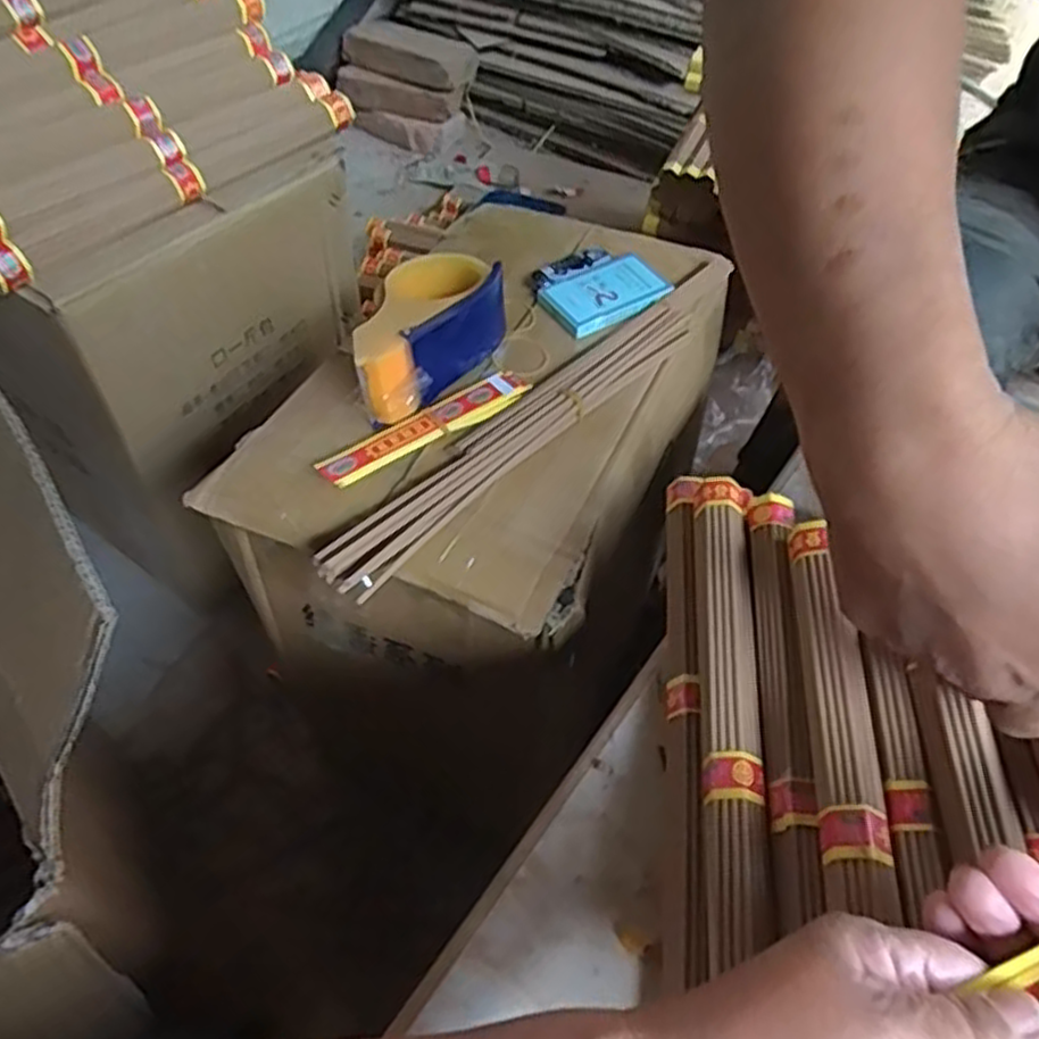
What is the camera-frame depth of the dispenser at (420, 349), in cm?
60.3
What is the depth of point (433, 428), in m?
0.562
